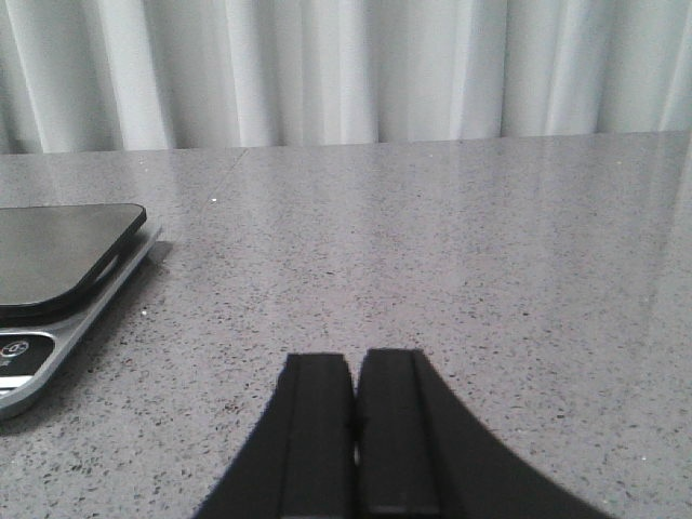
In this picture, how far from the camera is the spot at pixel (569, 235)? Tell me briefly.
Roughly 40.2cm.
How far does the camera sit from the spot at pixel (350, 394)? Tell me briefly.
Approximately 9.4cm.
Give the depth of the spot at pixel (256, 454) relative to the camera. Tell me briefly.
Roughly 7.6cm from the viewpoint.
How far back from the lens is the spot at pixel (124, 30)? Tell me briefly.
Close to 63.5cm.
